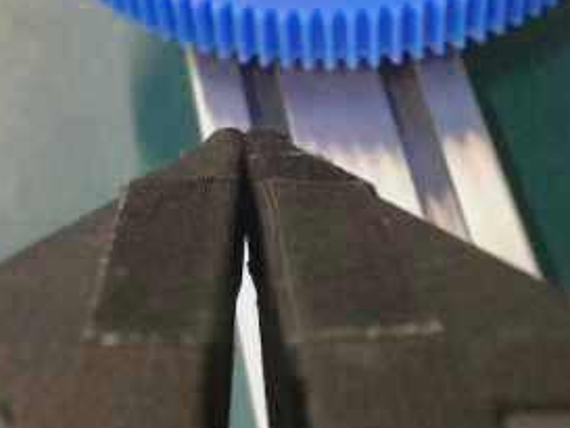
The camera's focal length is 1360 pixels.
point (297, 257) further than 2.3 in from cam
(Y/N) Y.
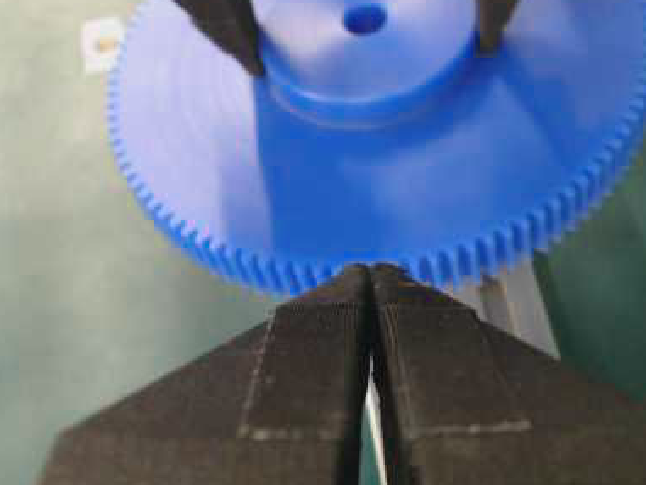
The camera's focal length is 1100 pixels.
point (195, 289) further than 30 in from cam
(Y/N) N.
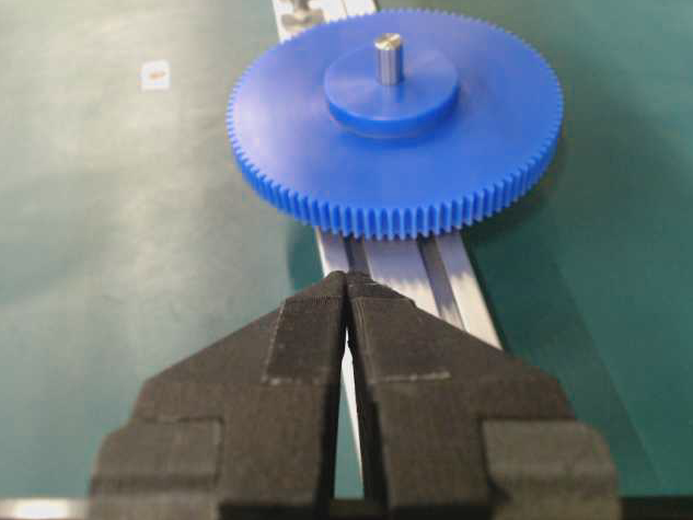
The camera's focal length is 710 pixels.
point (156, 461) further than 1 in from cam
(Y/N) Y.
